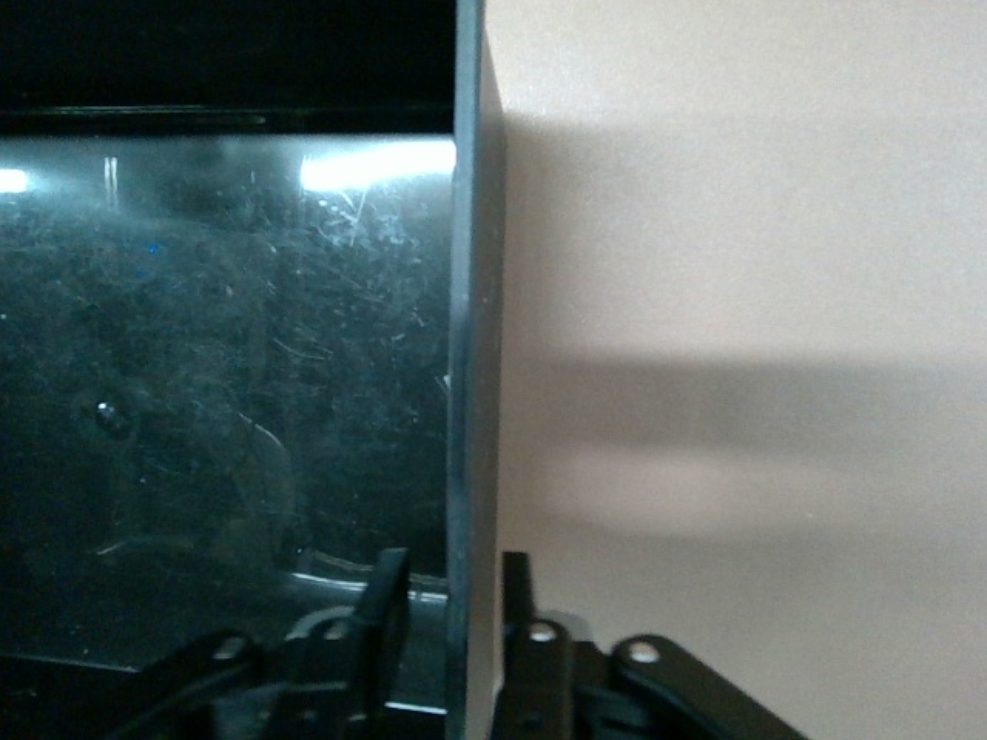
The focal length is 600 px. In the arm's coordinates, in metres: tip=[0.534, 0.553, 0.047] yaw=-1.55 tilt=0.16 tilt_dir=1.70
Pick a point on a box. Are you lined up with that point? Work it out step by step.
Box: at (471, 309)
Spot straight below the gripper: (488, 521)
Gap right in the picture ~ 0.016 m (measured in the arm's xy plane; from this camera angle, the point appears left of the landing spot)
Gap up in the picture ~ 0.079 m
Picture right, in the arm's axes = (cos(yaw), sin(yaw)) = (cos(-1.55), sin(-1.55)) = (0.021, -1.000)
Picture up, in the arm's axes = (-sin(yaw), cos(yaw)) = (1.000, 0.021)
Move = gap right * picture right + gap up * picture up = 0.016 * (0.021, -1.000) + 0.079 * (1.000, 0.021) = (0.079, -0.014) m
New position = tip + move = (0.534, 0.553) + (0.079, -0.014) = (0.613, 0.539) m
Distance to move = sqrt(0.079**2 + (-0.014)**2) = 0.080 m
Lined up (within 0.02 m)? 0.080 >= 0.02, so no
